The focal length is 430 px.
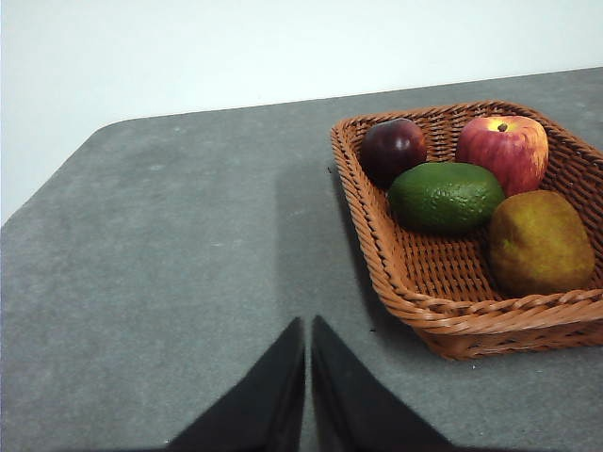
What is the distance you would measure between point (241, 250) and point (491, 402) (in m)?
0.217

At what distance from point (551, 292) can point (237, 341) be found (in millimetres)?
191

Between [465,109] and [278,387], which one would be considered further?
[465,109]

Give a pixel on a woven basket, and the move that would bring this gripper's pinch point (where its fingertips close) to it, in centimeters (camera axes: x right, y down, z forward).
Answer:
(444, 324), offset (6.2, 1.6, 7.6)

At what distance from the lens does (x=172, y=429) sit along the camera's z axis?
230 mm

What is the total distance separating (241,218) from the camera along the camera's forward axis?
408 millimetres

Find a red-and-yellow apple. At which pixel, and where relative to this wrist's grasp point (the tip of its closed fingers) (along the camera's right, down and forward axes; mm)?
(503,150), offset (148, -88, 205)

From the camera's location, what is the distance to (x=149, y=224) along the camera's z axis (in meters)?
0.411

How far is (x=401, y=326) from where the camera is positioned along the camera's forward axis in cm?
27.7

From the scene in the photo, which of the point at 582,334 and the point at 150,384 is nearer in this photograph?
the point at 582,334

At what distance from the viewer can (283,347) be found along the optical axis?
0.335 ft

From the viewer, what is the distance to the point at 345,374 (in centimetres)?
8.8

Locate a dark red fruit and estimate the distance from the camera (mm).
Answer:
(394, 148), 376 mm

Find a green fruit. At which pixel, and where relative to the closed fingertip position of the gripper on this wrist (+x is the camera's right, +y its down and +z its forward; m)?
(446,196), offset (0.097, -0.051, 0.183)

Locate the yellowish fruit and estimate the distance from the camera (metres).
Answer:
(540,242), 0.247 metres

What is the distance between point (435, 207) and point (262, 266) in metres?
0.141

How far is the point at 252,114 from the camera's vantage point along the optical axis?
0.673m

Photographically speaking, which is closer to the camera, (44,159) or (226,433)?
(226,433)

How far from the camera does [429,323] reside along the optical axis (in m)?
0.200

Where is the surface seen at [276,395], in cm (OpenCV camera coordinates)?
(-0.6, 3.2, 8.1)

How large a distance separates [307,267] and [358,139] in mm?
155

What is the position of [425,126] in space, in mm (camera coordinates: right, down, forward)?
(118, -102, 435)
